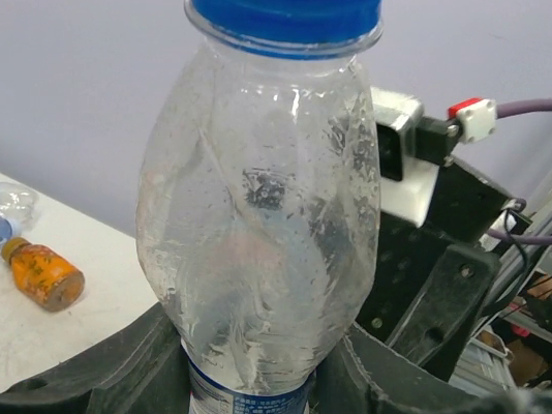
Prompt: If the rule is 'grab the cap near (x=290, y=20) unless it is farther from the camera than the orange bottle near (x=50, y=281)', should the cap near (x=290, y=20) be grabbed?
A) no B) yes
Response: B)

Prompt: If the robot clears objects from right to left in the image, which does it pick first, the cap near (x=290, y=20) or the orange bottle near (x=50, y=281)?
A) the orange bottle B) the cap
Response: B)

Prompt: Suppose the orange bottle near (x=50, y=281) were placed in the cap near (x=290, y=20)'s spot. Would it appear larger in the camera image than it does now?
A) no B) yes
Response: B)

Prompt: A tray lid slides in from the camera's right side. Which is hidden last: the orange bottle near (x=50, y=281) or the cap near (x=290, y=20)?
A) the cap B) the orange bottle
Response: B)

